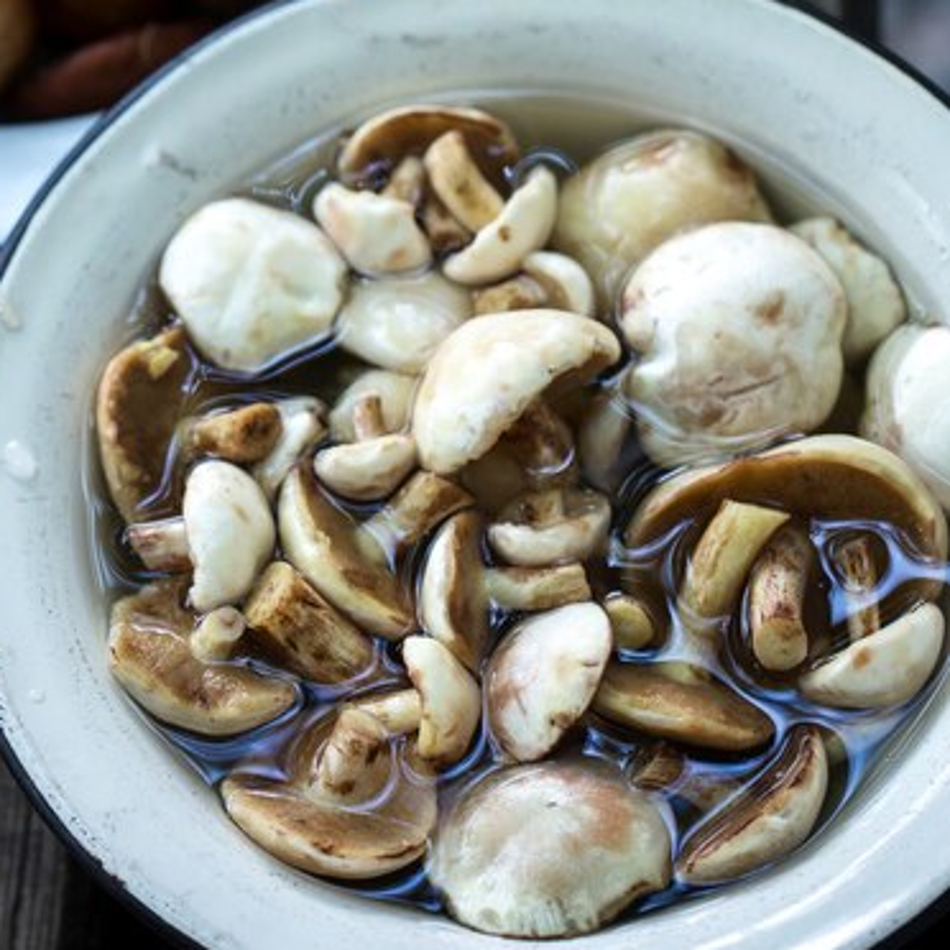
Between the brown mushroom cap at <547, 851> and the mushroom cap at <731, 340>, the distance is 10.9 cm.
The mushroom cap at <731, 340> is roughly 4.8 cm across.
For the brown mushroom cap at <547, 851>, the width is 4.6 cm.
